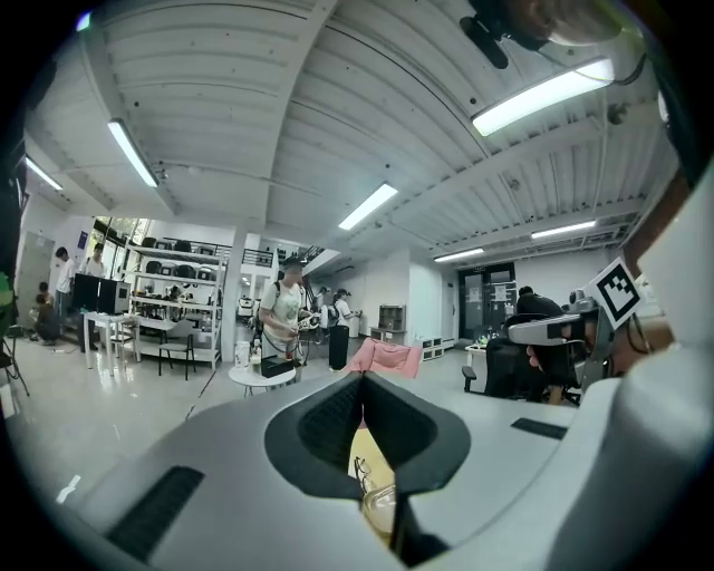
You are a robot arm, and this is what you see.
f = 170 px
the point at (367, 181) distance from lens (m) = 2.1
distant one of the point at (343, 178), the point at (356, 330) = point at (356, 330)
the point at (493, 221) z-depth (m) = 2.6
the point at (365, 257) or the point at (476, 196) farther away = point at (365, 257)
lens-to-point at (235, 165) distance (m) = 1.6
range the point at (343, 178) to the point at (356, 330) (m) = 4.1
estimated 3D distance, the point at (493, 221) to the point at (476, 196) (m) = 0.9
